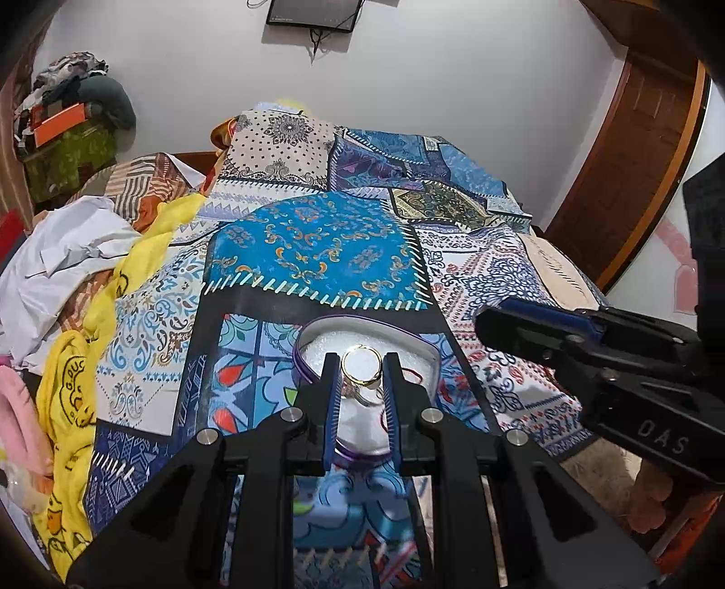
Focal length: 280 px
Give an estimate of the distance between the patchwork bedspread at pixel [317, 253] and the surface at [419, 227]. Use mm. 145 mm.
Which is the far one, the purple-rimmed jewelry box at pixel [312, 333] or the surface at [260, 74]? The surface at [260, 74].
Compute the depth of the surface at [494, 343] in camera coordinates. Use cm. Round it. 11 cm.
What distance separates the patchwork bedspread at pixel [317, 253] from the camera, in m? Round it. 0.28 m.
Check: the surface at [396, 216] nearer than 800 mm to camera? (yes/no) Yes.
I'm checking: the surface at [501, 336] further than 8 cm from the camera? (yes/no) Yes.
